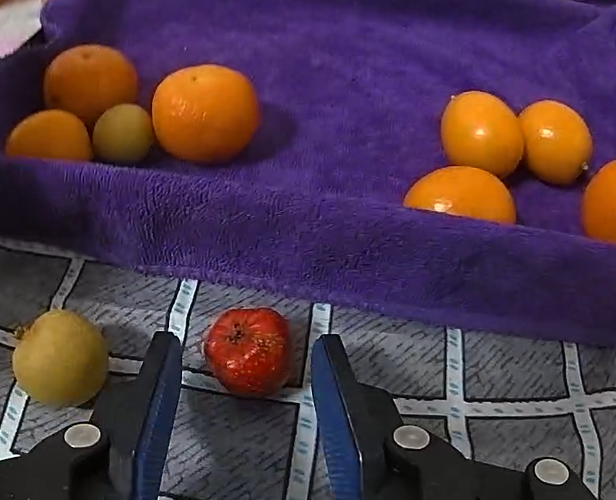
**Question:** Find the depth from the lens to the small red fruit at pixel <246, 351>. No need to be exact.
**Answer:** about 116 mm

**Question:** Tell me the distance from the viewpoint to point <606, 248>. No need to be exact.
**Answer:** about 117 mm

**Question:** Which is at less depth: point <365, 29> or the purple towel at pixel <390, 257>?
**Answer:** the purple towel at pixel <390, 257>

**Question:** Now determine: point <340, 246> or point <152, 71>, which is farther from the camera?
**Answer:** point <152, 71>

